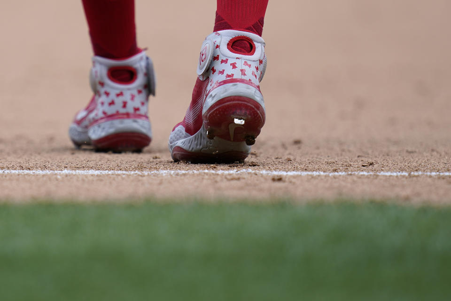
Q1. Say the depth of the white and red cleat @ (223, 101).
A1. 1068 millimetres

Q2. Which is the far one, pixel (109, 62) or pixel (53, 229)?
A2. pixel (109, 62)

Q3. Which is the closer of the two, pixel (196, 252) or pixel (240, 42)?
A3. pixel (196, 252)

